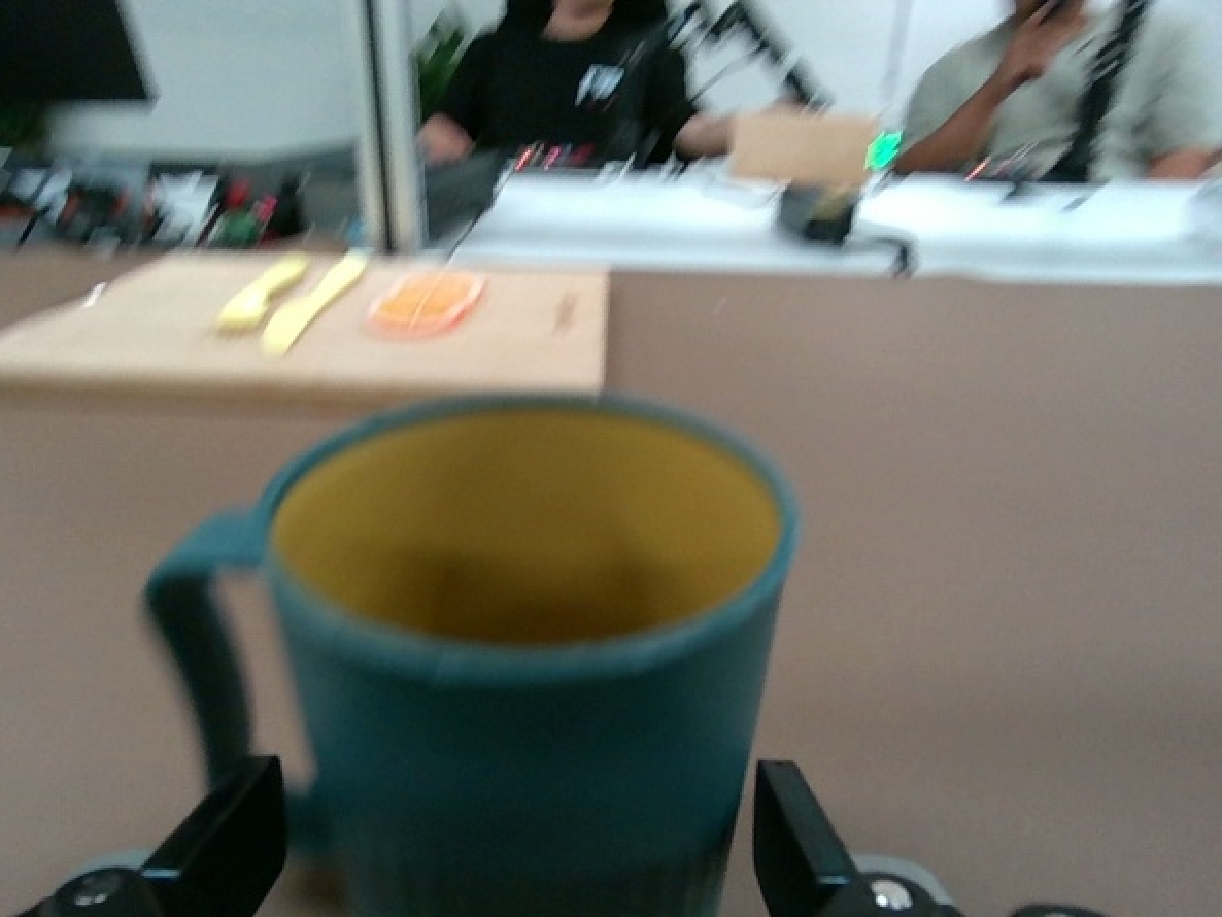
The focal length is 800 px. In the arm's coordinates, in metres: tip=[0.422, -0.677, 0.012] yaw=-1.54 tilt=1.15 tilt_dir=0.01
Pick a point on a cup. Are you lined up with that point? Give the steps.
Cup: pixel (524, 586)
Spot straight below the gripper: (520, 853)
Gap right in the picture ≈ 0.000 m
Gap up in the picture ≈ 0.025 m
Picture right, in the arm's axes = (cos(yaw), sin(yaw)) = (cos(-1.54), sin(-1.54)) = (0.031, -1.000)
Picture up, in the arm's axes = (-sin(yaw), cos(yaw)) = (1.000, 0.031)
Move = gap right × picture right + gap up × picture up = 0.000 × (0.031, -1.000) + 0.025 × (1.000, 0.031) = (0.025, 0.001) m
Goal = tip + move = (0.422, -0.677) + (0.025, 0.001) = (0.447, -0.676) m
Distance to move = √(0.025² + 0.001²) = 0.025 m
Lined up (within 0.02 m)? 0.025 ≥ 0.02, so no
